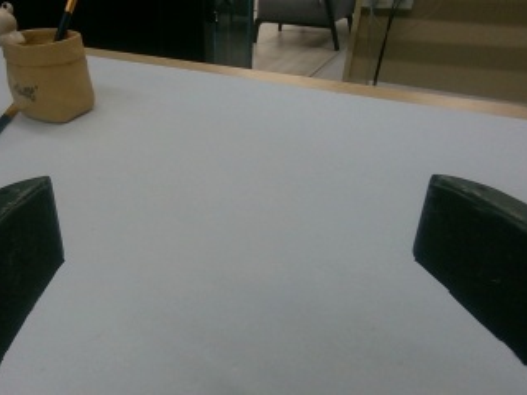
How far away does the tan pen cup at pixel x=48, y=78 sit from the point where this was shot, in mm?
Looks like 338mm.
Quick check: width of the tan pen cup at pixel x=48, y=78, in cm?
Maybe 7.8cm.
